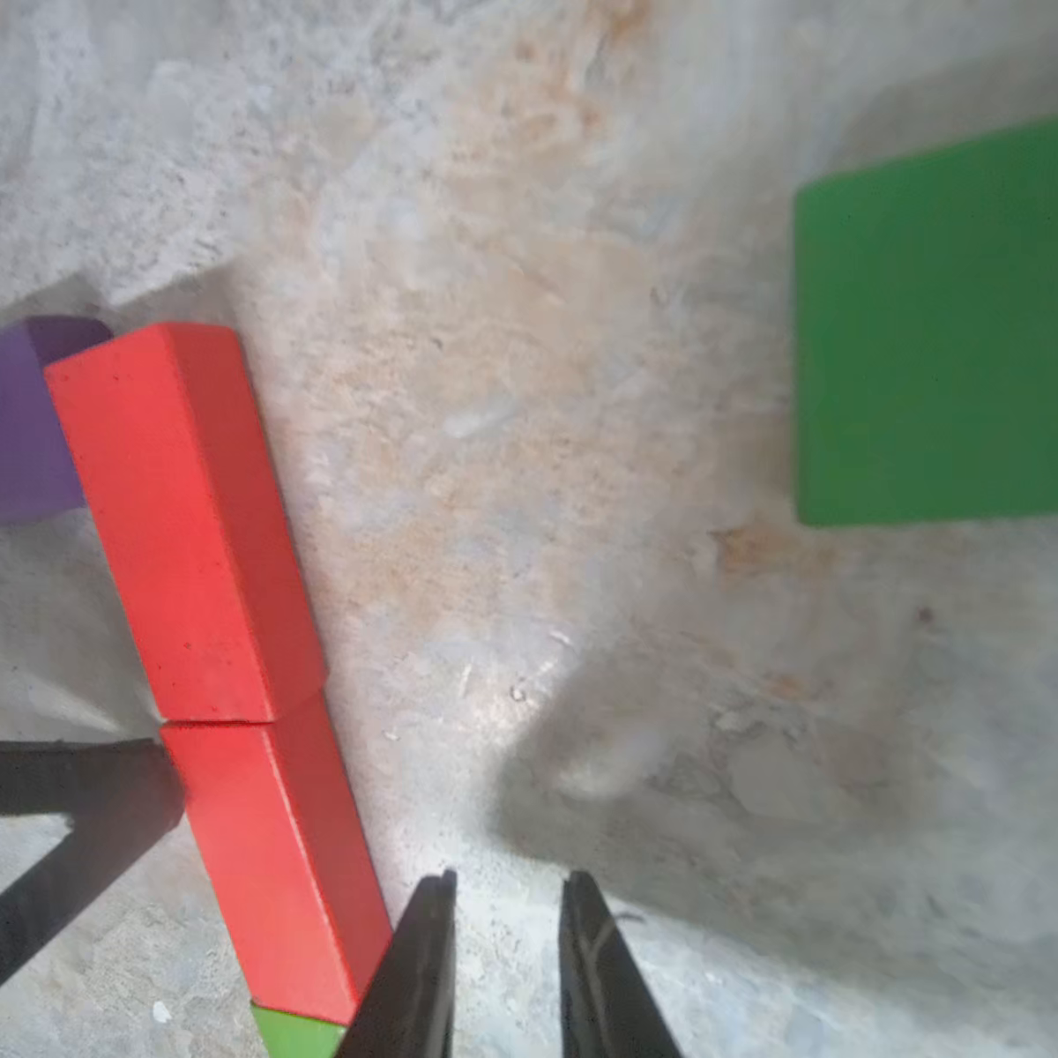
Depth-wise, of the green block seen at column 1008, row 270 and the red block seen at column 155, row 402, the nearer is the green block.
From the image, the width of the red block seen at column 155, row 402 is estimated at 1.2 inches.
